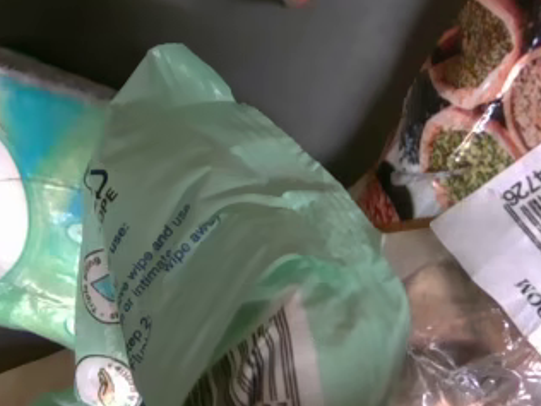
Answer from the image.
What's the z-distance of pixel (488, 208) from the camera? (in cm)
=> 9.3 centimetres
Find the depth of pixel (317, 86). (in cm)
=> 11.4 centimetres
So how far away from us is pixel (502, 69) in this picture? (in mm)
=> 90 millimetres
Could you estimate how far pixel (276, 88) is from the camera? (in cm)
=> 11.4 centimetres
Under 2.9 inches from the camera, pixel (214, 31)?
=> No
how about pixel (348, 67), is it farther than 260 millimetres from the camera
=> No
